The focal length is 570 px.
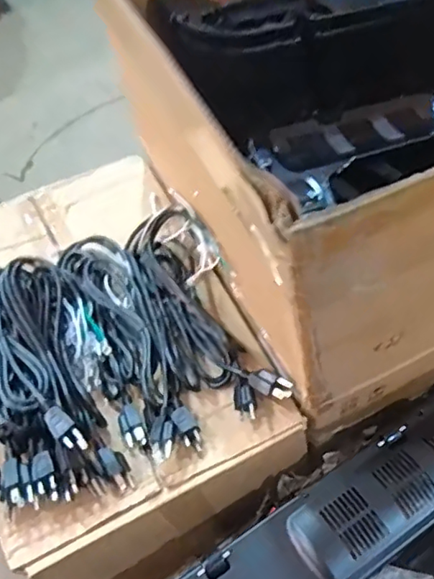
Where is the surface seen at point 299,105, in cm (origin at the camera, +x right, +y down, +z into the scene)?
(10.8, -21.8, 74.0)

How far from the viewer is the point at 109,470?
63.2cm

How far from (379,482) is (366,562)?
8.6cm

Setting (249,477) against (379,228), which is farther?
(249,477)

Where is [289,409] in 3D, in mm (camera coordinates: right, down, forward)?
(84, 141, 637)

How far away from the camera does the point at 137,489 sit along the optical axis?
0.625m

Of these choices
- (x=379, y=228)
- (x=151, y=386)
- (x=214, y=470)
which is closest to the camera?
(x=379, y=228)

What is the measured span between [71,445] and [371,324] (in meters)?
0.341

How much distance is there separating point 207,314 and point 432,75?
468mm

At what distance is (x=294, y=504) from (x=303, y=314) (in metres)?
0.220

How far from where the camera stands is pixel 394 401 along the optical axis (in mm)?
686

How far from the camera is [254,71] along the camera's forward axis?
2.357ft

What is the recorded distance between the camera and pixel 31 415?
2.171 ft

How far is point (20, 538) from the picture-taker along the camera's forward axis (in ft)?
2.007

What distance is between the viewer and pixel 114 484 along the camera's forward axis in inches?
24.88

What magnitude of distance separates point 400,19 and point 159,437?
1.944ft

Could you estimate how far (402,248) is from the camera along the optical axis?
48.1cm

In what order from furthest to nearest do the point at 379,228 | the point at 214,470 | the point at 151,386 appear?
the point at 151,386, the point at 214,470, the point at 379,228

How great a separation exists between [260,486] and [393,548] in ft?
0.636

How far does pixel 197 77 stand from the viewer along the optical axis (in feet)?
2.499

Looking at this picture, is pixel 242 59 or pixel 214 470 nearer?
pixel 214 470

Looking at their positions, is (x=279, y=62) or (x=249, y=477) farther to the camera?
(x=279, y=62)

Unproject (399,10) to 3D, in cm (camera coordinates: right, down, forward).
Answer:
(23.5, -34.4, 75.5)
